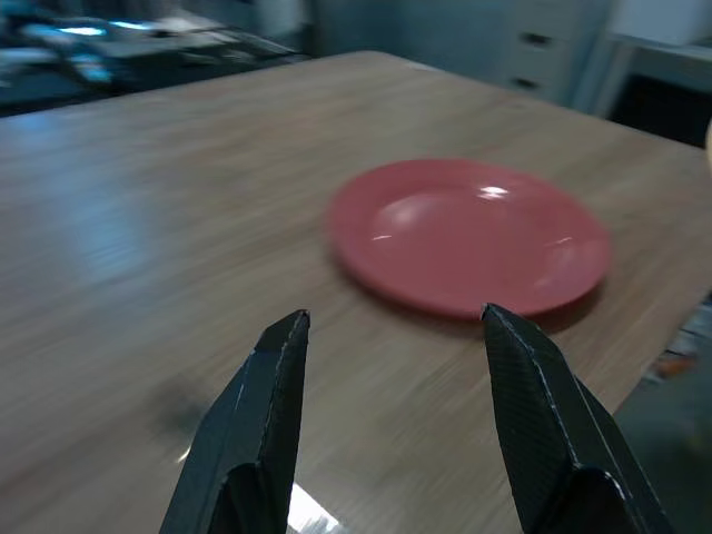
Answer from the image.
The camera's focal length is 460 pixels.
> distance camera the spot at pixel (340, 356)
Give it in cm.
~25.1 centimetres
> How far away does the spot at pixel (37, 332) sit from the point where this was shot, in cm?
~25.6 centimetres
> How far into the scene is the spot at pixel (525, 191), counting from the camera, in cm?
~38.5 centimetres
> Estimate the distance that separates the spot at pixel (42, 308) and the spot at pixel (350, 477). Give it in cm.
~20.9 centimetres
> I want the one farther from the camera, the spot at pixel (490, 349) or the spot at pixel (42, 308).
The spot at pixel (42, 308)
> how far away is the spot at pixel (525, 191) from the spot at pixel (490, 349)
Give it in cm.
~31.4 centimetres
> Distance of the spot at pixel (340, 356) relative to the spot at pixel (694, 297), in cm?
~23.5 centimetres
> Give me the range from the camera to the spot at pixel (694, 297). Give it in cm.
~29.6 centimetres
